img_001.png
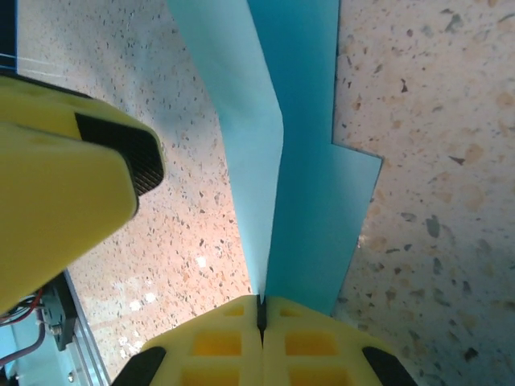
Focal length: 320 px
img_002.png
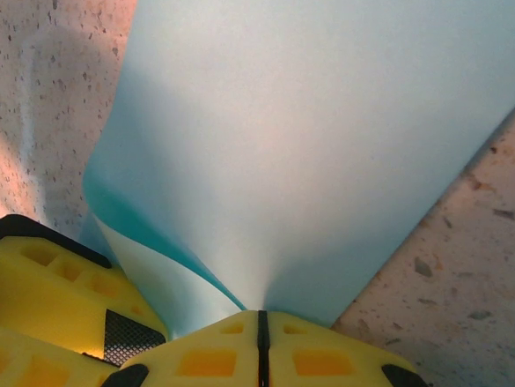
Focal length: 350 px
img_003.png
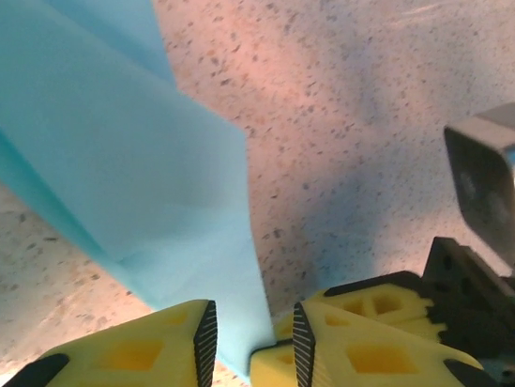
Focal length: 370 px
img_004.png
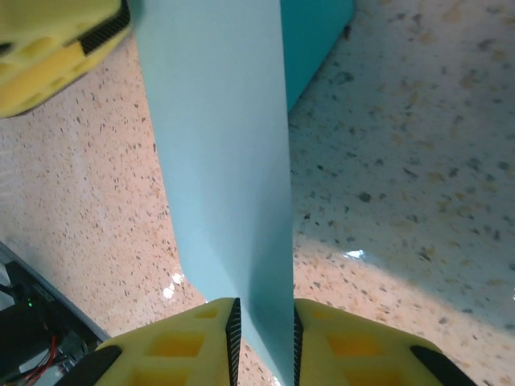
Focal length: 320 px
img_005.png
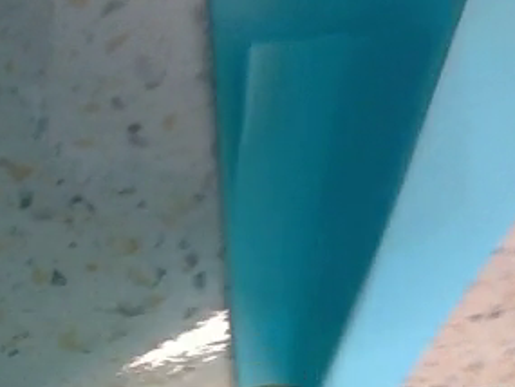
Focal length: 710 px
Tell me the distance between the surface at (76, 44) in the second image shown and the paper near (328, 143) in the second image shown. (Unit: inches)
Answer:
about 4.0in
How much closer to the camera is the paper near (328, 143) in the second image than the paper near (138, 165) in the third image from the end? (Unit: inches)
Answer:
1.5in
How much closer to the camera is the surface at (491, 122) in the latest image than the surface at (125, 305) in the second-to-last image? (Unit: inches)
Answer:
4.3in
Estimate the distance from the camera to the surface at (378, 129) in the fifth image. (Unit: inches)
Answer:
about 4.7in
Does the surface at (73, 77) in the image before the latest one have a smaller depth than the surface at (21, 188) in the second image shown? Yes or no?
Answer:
yes
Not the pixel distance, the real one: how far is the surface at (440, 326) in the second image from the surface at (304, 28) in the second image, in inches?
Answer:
about 2.7in
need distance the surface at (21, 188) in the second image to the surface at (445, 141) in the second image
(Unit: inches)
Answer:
about 7.3in
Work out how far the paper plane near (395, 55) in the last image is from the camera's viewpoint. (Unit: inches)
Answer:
about 4.7in
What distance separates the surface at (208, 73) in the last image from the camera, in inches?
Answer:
about 4.2in
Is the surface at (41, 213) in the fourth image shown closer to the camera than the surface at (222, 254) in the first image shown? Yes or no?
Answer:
no
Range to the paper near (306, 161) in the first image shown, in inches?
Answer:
about 3.8in
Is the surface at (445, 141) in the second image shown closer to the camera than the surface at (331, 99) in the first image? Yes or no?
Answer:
yes
